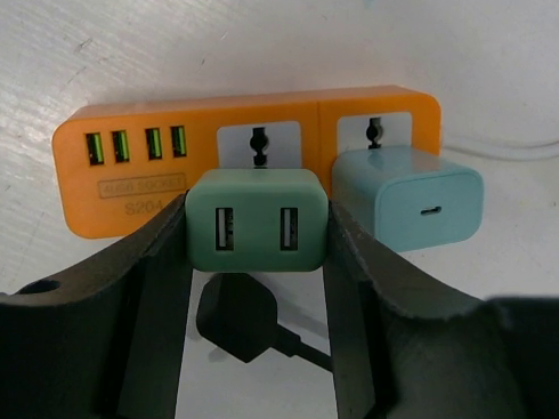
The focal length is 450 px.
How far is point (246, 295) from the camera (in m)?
0.210
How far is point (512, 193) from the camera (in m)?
0.247
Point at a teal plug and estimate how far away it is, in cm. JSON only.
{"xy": [252, 219], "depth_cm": 12.7}
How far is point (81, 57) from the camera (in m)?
0.188
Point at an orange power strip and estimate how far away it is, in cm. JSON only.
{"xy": [126, 158], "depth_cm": 17.3}
